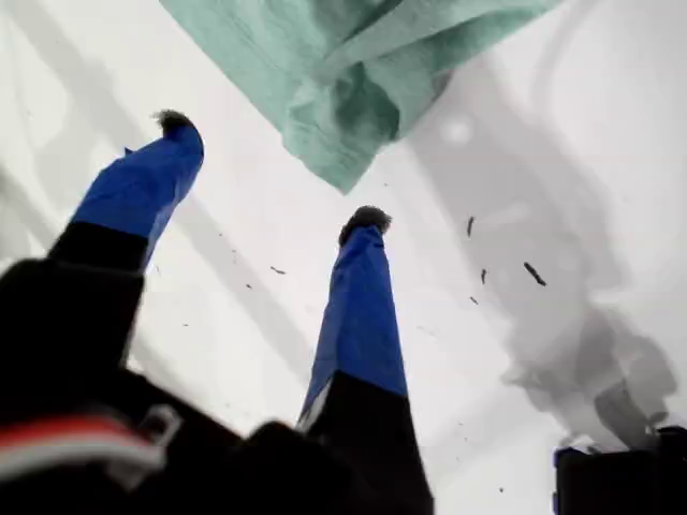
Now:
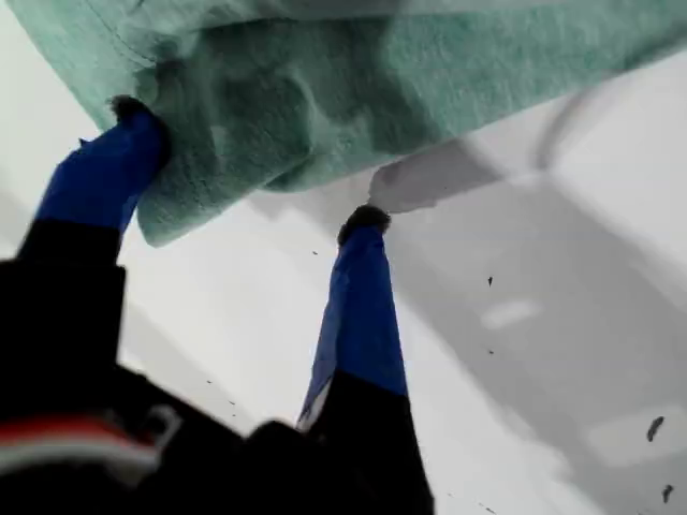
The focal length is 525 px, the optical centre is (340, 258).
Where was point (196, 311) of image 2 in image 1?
[233, 167]
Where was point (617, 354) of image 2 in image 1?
[489, 166]
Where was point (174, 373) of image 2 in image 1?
[207, 228]
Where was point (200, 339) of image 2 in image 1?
[231, 192]
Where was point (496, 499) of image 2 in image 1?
[423, 311]
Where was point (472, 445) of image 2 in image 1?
[408, 260]
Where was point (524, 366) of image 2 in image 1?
[438, 184]
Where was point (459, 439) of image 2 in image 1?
[400, 256]
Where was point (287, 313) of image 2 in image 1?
[295, 161]
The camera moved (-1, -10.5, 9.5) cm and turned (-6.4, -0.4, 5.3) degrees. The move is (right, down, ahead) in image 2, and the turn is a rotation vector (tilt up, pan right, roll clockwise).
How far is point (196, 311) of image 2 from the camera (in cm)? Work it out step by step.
In image 1: (233, 167)
Lens distortion: small
Without the rotation = (233, 167) rotated by (6.4, 0.4, -5.3) degrees = (223, 116)
Parallax in y = 116 - 311 = -195 px
Pixels from centre = 116 - 258 = -142 px
Depth = (focal length · move down - pixels from centre · move ahead) / parallax = (525 · (-10.5) - (-142) · 9.5) / (-195) = (-5512.5 - (-1349)) / (-195) = -4163.5 / (-195) = 21.4 cm
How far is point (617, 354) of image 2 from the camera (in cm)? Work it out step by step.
In image 1: (489, 166)
Lens distortion: small
Without the rotation = (489, 166) rotated by (6.4, 0.4, -5.3) degrees = (485, 90)
Parallax in y = 90 - 354 = -264 px
Pixels from centre = 90 - 258 = -168 px
Depth = (focal length · move down - pixels from centre · move ahead) / parallax = (525 · (-10.5) - (-168) · 9.5) / (-264) = (-5512.5 - (-1596)) / (-264) = -3916.5 / (-264) = 14.8 cm
